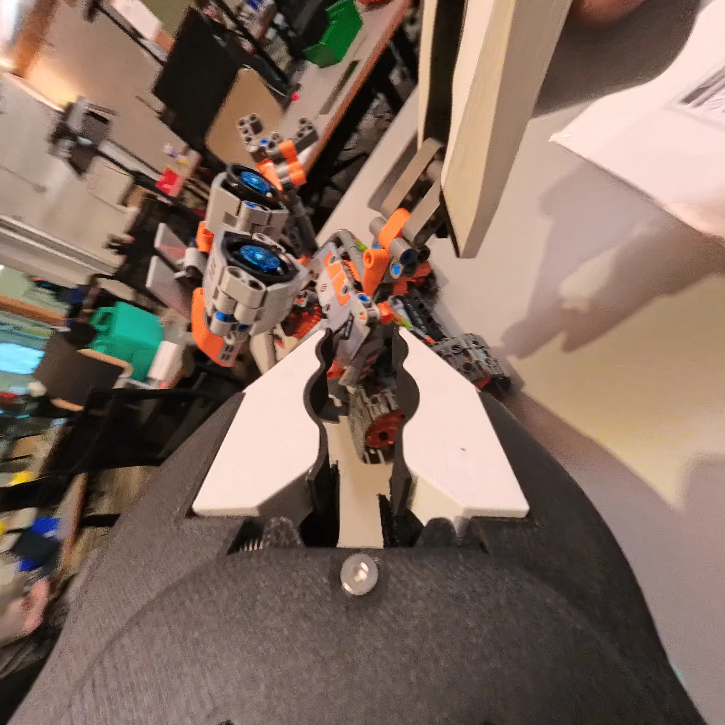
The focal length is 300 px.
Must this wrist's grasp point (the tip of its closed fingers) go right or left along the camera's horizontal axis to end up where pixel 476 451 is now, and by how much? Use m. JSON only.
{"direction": "right", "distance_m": 0.028}

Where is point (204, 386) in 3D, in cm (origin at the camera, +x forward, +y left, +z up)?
(165.9, 86.0, -12.9)

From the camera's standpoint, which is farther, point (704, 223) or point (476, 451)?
point (704, 223)

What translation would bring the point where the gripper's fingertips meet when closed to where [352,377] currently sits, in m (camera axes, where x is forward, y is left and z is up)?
(0.017, 0.006, -0.024)

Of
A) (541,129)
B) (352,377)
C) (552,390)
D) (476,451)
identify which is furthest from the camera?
(541,129)

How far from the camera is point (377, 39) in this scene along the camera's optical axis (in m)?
1.264

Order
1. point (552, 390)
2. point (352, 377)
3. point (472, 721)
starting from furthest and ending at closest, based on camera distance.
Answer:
1. point (552, 390)
2. point (352, 377)
3. point (472, 721)

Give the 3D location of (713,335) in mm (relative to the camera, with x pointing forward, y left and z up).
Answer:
(158, -183, 14)

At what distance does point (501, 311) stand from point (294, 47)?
540.6cm

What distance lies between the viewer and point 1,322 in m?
4.975

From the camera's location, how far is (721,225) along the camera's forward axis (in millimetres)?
169

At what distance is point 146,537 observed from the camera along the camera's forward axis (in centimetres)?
5.8

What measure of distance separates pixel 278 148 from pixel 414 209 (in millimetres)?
125

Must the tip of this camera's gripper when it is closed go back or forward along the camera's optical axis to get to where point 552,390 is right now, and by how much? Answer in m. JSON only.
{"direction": "forward", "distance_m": 0.046}

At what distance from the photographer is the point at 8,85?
4689 mm

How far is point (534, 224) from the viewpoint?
242 mm

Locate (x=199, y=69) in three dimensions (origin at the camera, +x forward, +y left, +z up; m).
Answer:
(1.062, 0.568, 1.022)

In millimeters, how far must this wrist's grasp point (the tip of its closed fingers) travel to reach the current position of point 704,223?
208

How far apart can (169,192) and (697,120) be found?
415.5cm

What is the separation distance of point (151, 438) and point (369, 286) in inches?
60.96

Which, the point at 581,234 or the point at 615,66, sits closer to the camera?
the point at 615,66

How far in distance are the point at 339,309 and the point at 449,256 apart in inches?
6.44

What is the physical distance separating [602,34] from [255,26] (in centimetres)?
422.2

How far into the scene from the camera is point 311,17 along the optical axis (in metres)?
2.711

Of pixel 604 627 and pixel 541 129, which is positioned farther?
pixel 541 129

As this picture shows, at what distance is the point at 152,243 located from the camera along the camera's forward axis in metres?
2.141

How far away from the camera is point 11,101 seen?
475.9cm
